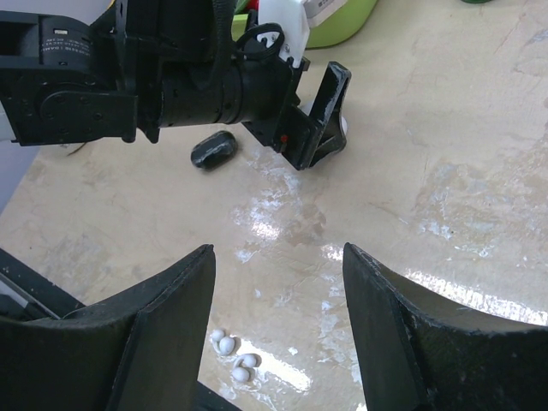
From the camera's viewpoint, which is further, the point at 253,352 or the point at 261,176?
the point at 261,176

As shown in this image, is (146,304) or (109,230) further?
(109,230)

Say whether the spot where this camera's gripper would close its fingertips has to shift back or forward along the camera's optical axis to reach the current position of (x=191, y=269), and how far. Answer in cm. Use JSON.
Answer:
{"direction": "back", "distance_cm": 3.9}

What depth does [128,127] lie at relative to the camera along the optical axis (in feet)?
0.757

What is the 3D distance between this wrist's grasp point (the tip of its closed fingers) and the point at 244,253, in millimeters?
242

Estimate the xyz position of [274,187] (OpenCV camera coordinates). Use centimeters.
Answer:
(-0.8, -2.8, 40.2)

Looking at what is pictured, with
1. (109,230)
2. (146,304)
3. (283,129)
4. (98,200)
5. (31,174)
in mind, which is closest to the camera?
(146,304)

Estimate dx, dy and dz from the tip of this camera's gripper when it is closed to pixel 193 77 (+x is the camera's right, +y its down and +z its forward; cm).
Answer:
(-6.1, -11.4, 9.3)

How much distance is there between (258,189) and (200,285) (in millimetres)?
293

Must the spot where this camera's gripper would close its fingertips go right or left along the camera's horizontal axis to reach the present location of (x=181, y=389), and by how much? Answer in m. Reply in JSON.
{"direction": "left", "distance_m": 0.028}

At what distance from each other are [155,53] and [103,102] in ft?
0.150

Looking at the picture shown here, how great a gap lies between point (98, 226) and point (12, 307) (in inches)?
7.27

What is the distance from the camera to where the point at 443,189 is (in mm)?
321

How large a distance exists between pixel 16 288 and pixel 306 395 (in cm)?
50.6

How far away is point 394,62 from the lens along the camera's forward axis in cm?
39.6

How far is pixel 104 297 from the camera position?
1.476 ft

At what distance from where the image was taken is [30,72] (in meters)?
0.186

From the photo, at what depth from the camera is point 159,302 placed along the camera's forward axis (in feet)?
0.272

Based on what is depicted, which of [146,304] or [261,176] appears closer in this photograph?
[146,304]

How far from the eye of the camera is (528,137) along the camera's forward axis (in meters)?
0.307

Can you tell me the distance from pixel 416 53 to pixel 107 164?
1.595 feet

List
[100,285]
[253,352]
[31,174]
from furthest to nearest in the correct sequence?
1. [31,174]
2. [100,285]
3. [253,352]

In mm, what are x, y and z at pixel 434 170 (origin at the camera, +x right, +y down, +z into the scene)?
(152, -39, 331)

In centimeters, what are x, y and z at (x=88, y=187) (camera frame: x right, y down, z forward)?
(-31.7, -3.9, 55.2)

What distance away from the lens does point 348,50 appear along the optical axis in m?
0.430

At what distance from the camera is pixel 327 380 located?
303 mm

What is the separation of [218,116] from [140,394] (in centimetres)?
23.4
